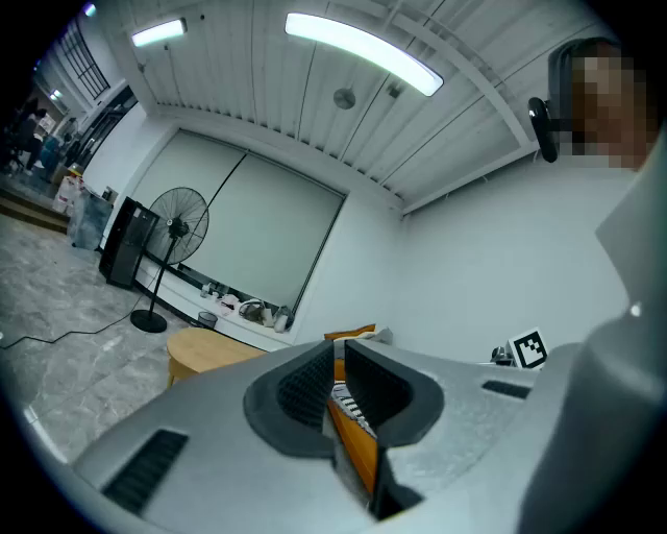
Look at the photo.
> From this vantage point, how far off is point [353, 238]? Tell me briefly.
It's roughly 2.16 m from the lens.
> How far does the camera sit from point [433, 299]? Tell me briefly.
About 1.49 m.
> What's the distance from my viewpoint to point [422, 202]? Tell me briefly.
About 2.01 m from the camera.
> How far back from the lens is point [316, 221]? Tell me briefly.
2.25 m or so.
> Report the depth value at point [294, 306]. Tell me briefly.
Close to 2.10 m.
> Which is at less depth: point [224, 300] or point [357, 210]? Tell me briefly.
Point [224, 300] is closer to the camera.
